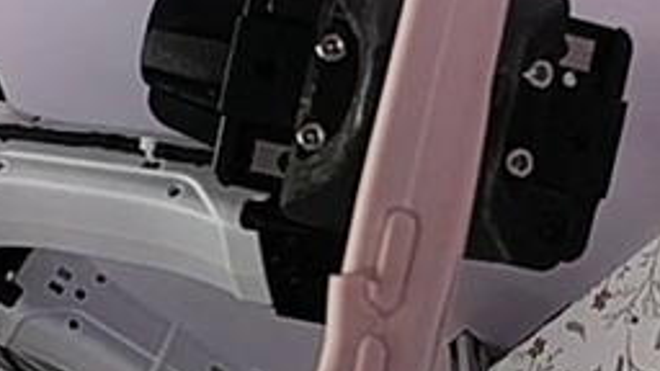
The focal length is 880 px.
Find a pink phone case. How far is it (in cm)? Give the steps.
Position in the image: (390, 297)
Edge pixels: (355, 227), (462, 254)
Span in pixels = √((462 − 355)² + (254 − 227)²) = 110 px
True span ≈ 1.2 cm
Distance from the camera = focal length × true span / span in pixels = 880 × 1.2 / 110 = 9.6 cm
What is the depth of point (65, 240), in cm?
39.1
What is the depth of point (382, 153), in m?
0.097
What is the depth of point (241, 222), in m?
0.347
